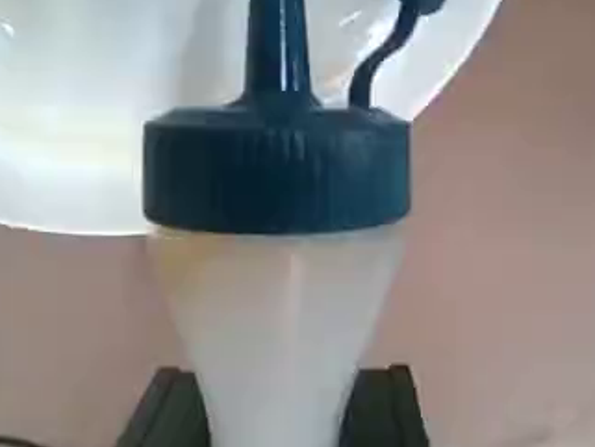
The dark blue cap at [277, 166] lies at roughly 0.108 m from the camera.
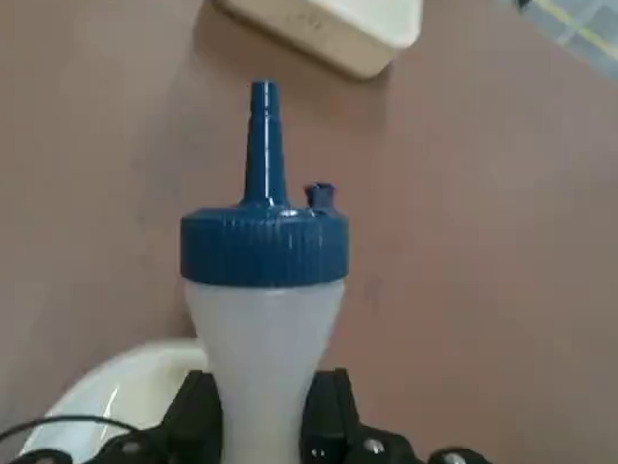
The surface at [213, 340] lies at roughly 0.116 m from the camera.
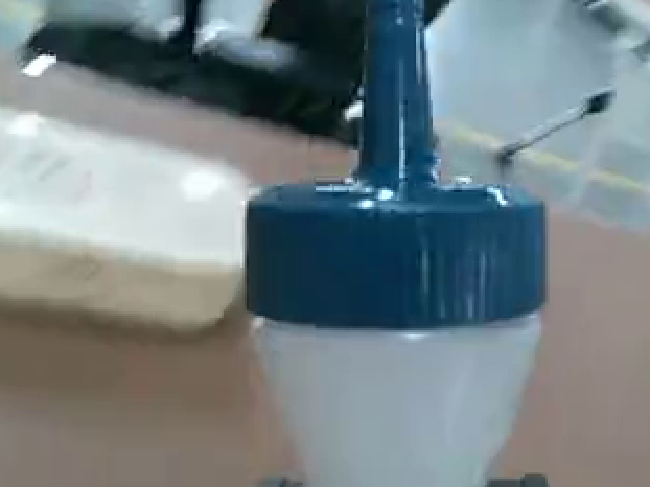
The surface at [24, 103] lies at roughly 0.694 m from the camera.
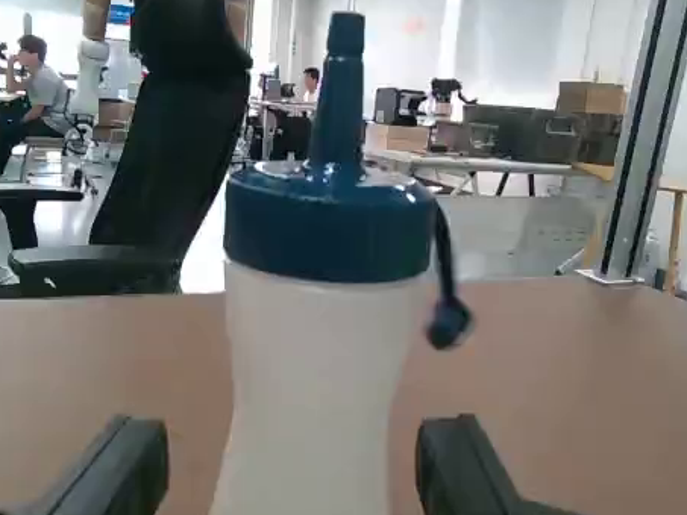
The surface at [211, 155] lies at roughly 1.055 m from the camera.
